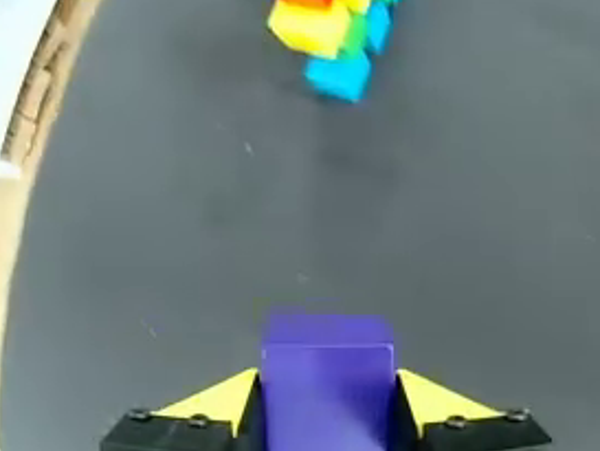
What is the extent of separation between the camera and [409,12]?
0.994 feet

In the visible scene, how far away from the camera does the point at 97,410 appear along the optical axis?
383 mm

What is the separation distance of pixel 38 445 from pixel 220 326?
299 mm

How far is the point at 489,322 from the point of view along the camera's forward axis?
0.914ft

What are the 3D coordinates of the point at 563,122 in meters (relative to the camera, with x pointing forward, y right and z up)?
(0.266, 0.174, 0.067)

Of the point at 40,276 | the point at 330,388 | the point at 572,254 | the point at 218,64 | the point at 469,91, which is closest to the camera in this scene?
the point at 330,388

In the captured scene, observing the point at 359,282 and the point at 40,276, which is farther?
the point at 40,276

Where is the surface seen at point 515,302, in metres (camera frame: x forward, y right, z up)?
(0.274, 0.138, -0.051)

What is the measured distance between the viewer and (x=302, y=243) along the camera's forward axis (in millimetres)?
323

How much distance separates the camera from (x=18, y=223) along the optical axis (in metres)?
1.446

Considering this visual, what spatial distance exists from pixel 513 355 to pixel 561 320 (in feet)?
0.129

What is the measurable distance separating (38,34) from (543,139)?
5.119ft

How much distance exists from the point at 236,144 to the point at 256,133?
0.018 meters

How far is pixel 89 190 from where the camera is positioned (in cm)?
39.4

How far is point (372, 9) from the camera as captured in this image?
0.275 metres

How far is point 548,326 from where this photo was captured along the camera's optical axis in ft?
0.869

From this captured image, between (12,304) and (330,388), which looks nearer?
(330,388)

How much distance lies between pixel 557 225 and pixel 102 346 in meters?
0.379

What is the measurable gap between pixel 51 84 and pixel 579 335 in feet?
5.379

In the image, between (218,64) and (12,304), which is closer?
(218,64)

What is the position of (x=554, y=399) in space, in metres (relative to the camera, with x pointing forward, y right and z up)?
(0.260, 0.168, -0.119)

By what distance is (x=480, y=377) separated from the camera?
27.8cm

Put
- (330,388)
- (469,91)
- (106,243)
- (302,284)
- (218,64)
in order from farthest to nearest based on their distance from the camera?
(106,243) → (218,64) → (302,284) → (469,91) → (330,388)
